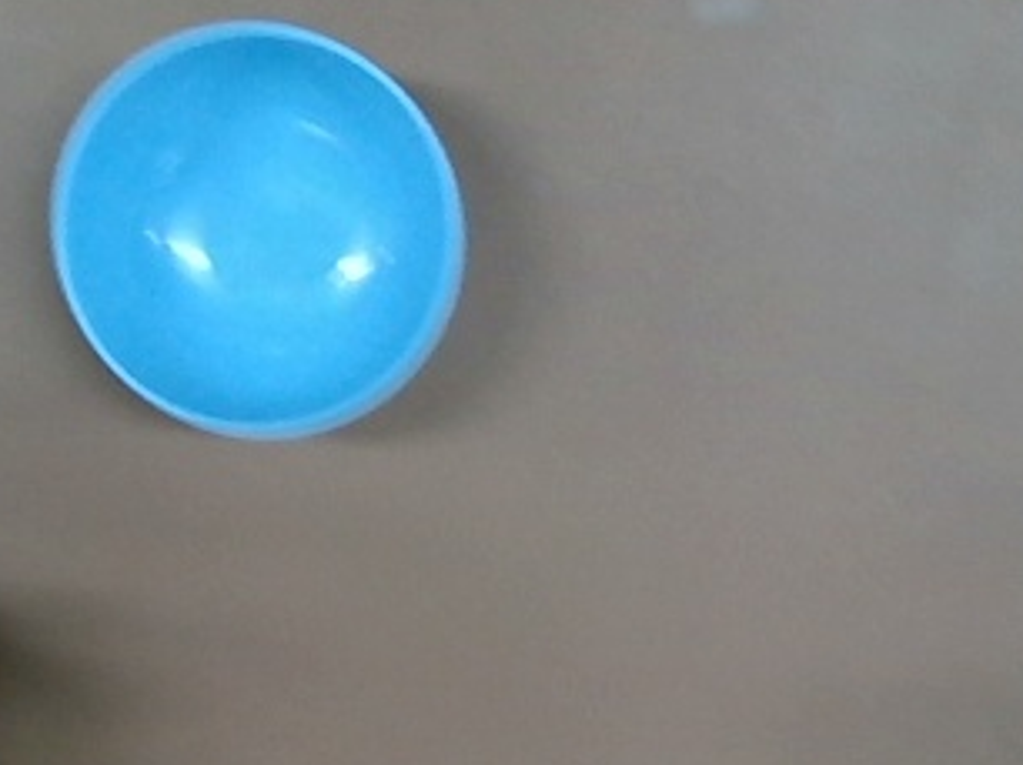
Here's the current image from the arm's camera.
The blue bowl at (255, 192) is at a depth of 47 cm.
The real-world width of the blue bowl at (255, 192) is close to 14 cm.
